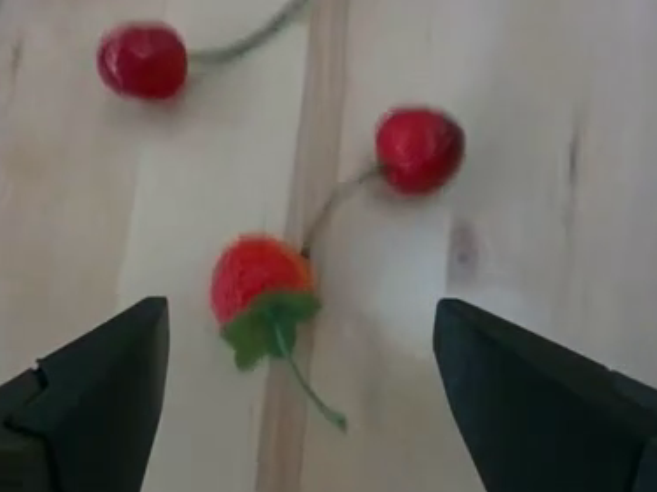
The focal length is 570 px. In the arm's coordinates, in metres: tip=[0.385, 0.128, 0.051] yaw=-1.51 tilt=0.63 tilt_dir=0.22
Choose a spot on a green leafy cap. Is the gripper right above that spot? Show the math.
Green leafy cap: pixel (268, 328)
Going straight down, the gripper lands at: (309, 338)
Offset right in the image ≈ -0.010 m
Offset up in the image ≈ 0.002 m
Image right, in the arm's axes = (cos(yaw), sin(yaw)) = (cos(-1.51), sin(-1.51)) = (0.061, -0.998)
Image up, in the arm's axes = (-sin(yaw), cos(yaw)) = (0.998, 0.061)
Move = offset right × image right + offset up × image up = -0.010 × (0.061, -0.998) + 0.002 × (0.998, 0.061) = (0.001, 0.010) m
Goal = tip + move = (0.385, 0.128) + (0.001, 0.010) = (0.386, 0.138) m
Distance to move = √(0.001² + 0.010²) = 0.010 m
Lined up (within 0.02 m)? 0.010 < 0.02, so yes
